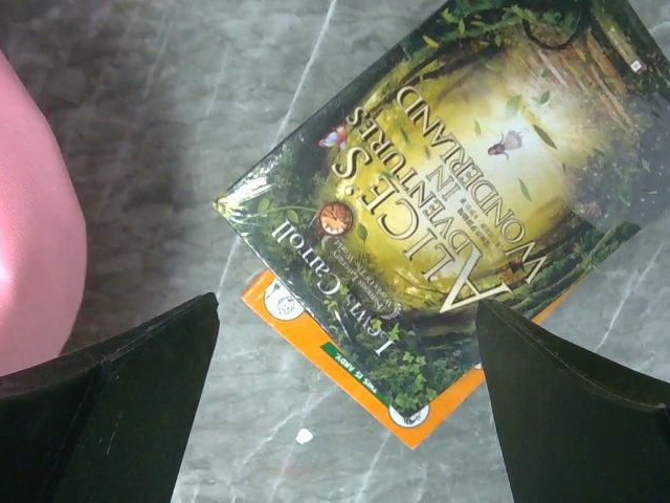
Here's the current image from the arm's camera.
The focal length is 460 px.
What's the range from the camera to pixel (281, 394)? Roughly 27.6 cm from the viewpoint.
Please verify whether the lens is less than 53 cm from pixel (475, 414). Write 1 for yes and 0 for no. 1
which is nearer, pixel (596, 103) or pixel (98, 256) Pixel (596, 103) is nearer.
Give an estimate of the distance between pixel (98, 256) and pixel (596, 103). I get 27.6 cm.
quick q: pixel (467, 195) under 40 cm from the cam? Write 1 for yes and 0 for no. 1
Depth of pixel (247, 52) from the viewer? About 24.8 cm.
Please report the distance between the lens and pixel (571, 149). Its depth is about 21.7 cm.
